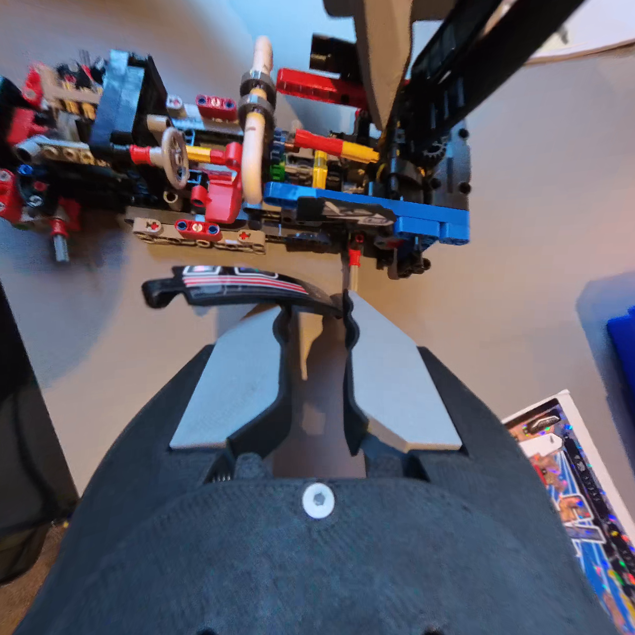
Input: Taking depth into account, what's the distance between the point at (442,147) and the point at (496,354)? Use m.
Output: 0.129
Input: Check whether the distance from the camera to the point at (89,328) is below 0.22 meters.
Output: Yes.
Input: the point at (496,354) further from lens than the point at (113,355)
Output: Yes.
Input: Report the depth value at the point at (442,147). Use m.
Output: 0.130
